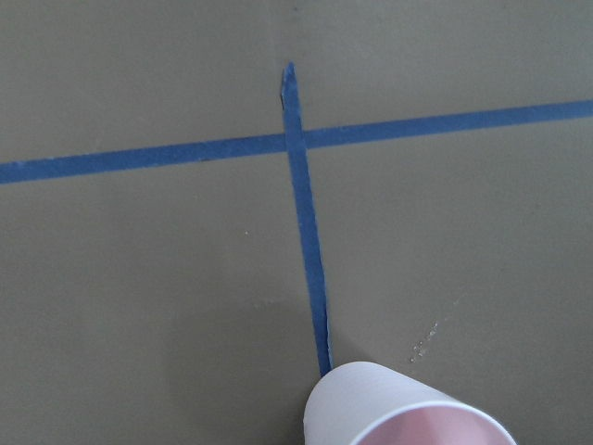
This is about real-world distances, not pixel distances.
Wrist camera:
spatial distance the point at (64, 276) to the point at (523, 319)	24.9 centimetres.
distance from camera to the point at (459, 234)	24.4 centimetres.
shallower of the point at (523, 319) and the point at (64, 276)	The point at (64, 276).
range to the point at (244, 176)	22.6 centimetres.
